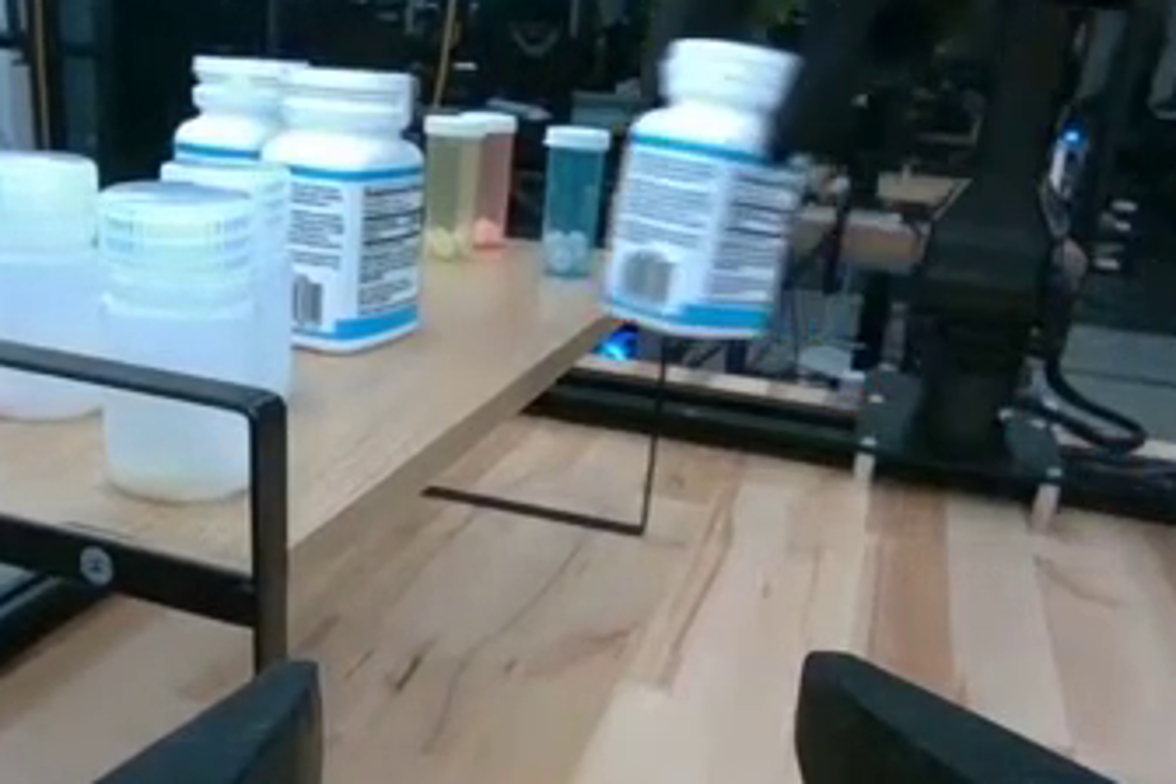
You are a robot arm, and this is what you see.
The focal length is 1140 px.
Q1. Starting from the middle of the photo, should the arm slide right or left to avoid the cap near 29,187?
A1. right

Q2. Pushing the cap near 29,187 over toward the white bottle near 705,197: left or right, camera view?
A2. right

